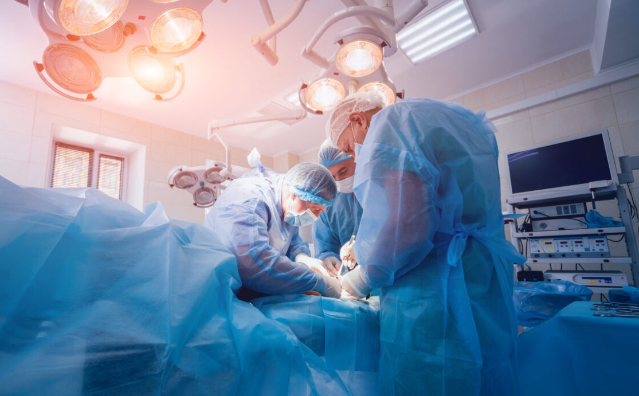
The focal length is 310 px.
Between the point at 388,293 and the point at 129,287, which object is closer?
the point at 129,287

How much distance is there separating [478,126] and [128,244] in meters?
0.98

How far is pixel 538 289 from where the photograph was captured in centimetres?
136

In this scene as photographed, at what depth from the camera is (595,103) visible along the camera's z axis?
286cm

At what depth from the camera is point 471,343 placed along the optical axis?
0.73m

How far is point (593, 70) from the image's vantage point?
2.91 meters

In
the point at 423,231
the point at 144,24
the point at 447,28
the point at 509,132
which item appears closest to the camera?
the point at 423,231

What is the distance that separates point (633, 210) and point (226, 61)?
3.83 metres

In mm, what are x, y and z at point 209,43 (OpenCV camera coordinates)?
(-967, -1365, 2782)

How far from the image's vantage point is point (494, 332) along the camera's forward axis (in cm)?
77

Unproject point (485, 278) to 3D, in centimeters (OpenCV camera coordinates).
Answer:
(43, 21, 81)

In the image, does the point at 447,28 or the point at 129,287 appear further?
the point at 447,28

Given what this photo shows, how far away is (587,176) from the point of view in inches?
92.3

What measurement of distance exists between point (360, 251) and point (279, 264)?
313 millimetres

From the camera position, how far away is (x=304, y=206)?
1386 millimetres

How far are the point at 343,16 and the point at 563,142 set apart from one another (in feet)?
7.11

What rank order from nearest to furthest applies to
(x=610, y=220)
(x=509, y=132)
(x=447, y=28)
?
(x=610, y=220), (x=447, y=28), (x=509, y=132)

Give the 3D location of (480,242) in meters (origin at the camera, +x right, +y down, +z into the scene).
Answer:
(0.44, 0.12, 0.85)

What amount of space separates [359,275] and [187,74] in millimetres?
3043

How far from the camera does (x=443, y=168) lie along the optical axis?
2.82 feet

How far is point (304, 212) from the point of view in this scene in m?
1.40

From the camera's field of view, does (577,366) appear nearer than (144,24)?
Yes

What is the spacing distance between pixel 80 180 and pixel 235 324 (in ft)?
13.9
